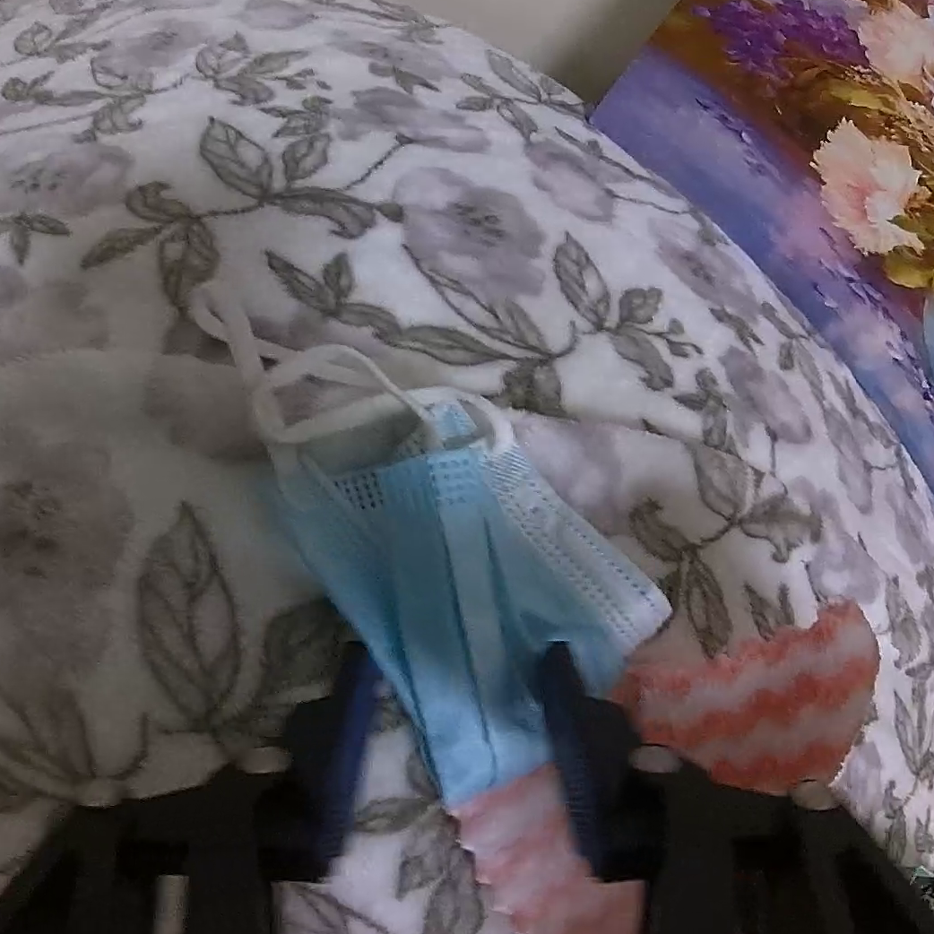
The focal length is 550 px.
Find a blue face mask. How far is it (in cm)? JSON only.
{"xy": [421, 517], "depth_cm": 11.1}
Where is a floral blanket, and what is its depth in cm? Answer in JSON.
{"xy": [23, 590], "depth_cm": 10.3}
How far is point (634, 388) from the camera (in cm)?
19.5
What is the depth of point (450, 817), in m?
0.13
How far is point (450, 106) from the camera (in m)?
0.22
